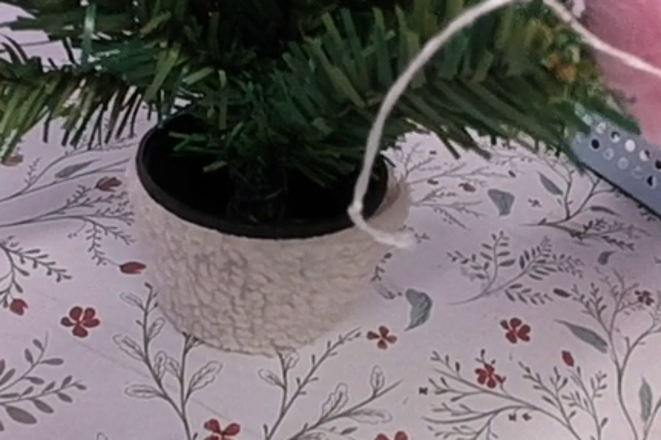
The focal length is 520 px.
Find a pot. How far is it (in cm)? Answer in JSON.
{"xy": [244, 287], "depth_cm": 17.5}
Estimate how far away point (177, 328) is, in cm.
20.6
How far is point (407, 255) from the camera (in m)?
0.272
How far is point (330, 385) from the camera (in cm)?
19.6
